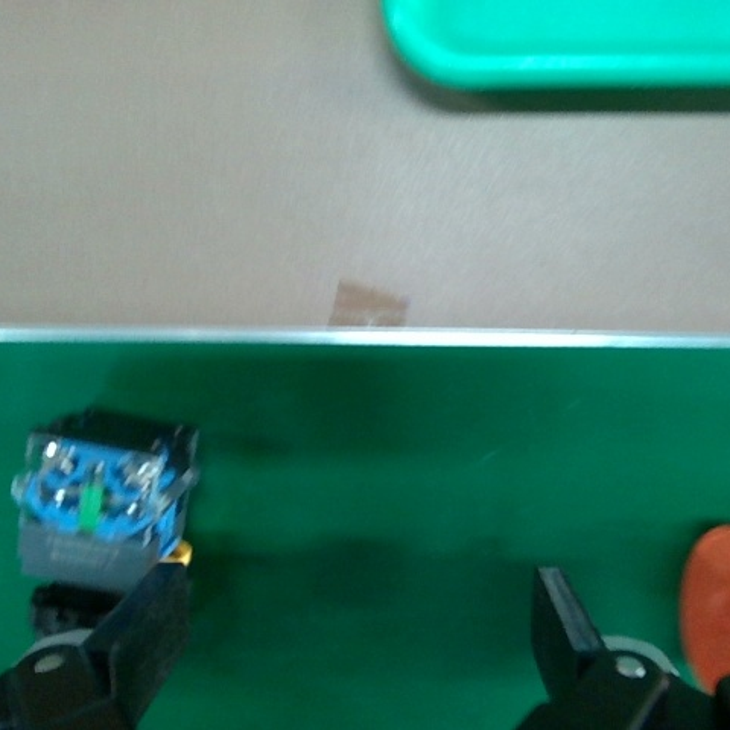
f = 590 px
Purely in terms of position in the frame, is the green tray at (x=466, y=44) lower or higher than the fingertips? higher
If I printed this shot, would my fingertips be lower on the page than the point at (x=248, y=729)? no
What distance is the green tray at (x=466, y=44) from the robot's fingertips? around 18 cm
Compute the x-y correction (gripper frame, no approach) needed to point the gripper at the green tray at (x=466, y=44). 3 cm to the right; 17 cm up
